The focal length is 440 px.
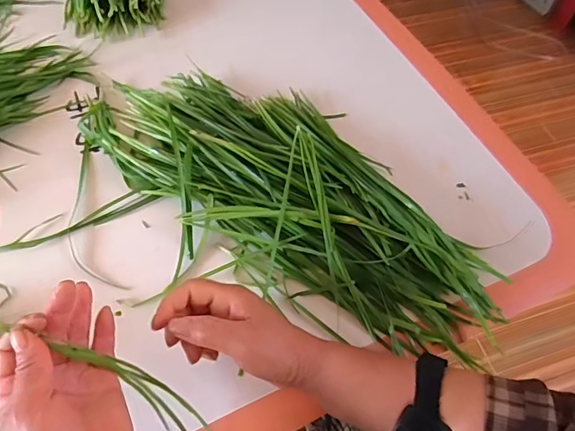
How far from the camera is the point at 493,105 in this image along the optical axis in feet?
5.368

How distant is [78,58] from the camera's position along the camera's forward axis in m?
0.560

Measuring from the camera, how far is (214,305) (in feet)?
1.093

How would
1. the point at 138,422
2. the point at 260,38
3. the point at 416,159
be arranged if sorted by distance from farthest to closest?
1. the point at 260,38
2. the point at 416,159
3. the point at 138,422

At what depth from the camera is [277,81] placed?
56.2 centimetres

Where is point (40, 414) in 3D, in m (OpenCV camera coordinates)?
(-0.138, 0.112, 0.252)

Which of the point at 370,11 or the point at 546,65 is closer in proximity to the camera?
the point at 370,11

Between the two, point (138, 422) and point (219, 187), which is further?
point (219, 187)

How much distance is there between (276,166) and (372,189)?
0.313ft

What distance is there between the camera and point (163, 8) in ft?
2.041

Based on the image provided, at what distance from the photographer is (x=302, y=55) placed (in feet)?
1.806

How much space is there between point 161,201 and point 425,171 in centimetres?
28.7

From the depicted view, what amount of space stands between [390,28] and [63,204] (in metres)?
0.474

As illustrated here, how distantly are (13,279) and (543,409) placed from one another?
448 millimetres

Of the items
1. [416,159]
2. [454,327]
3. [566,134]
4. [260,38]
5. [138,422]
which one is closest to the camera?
[138,422]

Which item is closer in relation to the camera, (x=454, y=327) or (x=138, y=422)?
(x=138, y=422)

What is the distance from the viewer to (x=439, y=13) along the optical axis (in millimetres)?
1801

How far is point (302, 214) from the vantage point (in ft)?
1.342

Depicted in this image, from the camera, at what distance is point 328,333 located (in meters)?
0.387

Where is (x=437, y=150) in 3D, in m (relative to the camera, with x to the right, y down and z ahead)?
(0.169, -0.073, 0.492)

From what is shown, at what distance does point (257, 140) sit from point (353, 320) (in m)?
0.200

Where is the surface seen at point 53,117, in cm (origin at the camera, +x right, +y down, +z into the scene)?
(-27.0, -11.2, 51.6)

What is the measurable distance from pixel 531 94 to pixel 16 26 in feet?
4.995
